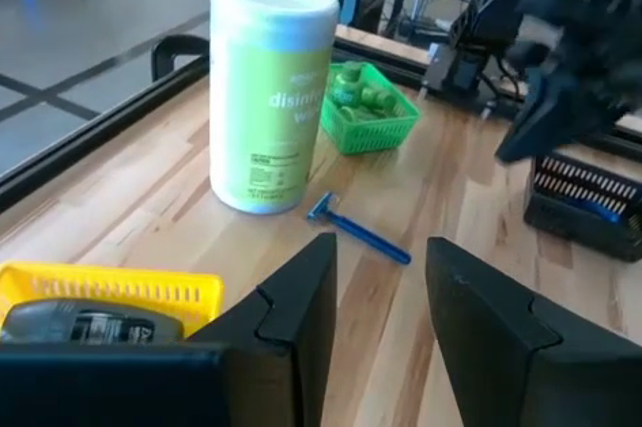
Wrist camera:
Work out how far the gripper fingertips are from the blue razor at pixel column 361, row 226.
36.1 centimeters.
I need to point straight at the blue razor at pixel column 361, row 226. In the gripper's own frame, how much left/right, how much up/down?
0.8 centimeters right and 14.5 centimeters down.
